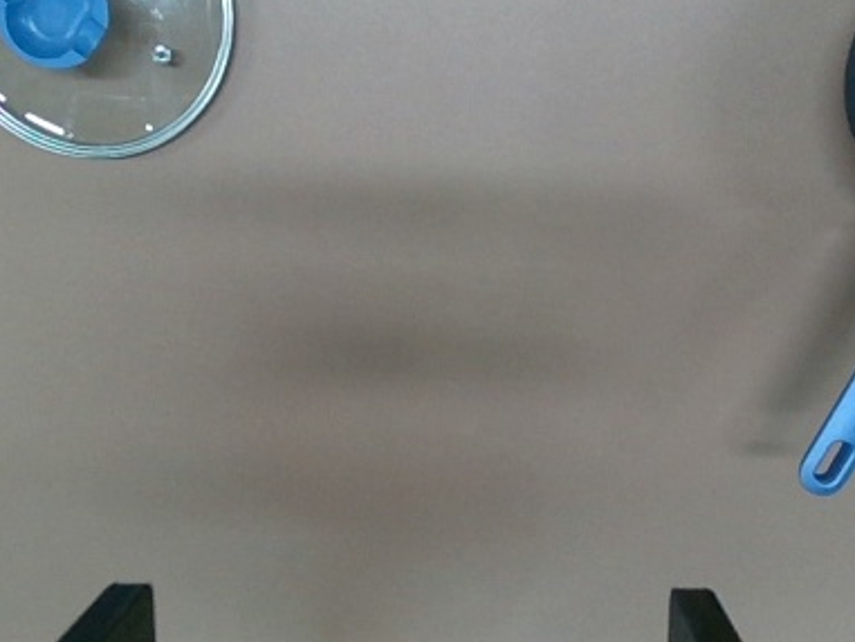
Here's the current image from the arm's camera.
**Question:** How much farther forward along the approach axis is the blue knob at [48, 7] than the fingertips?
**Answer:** 0.313 m.

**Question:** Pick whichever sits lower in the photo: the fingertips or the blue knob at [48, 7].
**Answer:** The fingertips.

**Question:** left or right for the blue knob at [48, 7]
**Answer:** Left.

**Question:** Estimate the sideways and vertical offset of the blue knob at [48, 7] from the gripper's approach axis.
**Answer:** Left by 0.216 m, up by 0.178 m.

